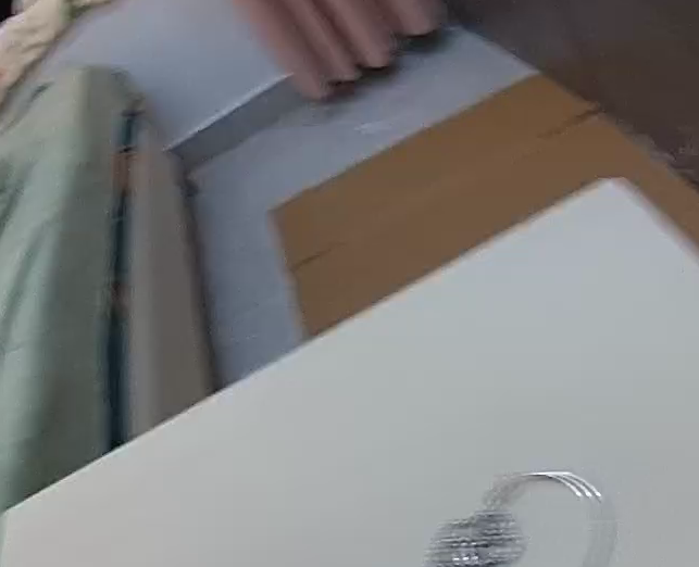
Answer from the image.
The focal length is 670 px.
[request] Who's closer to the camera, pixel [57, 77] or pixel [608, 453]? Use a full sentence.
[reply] Looking at pixel [57, 77] and pixel [608, 453], the camera sits closer to pixel [608, 453].
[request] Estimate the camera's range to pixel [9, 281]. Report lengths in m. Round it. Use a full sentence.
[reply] Looking through the camera, pixel [9, 281] is about 0.7m away.
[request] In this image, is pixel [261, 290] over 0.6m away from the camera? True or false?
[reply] True.
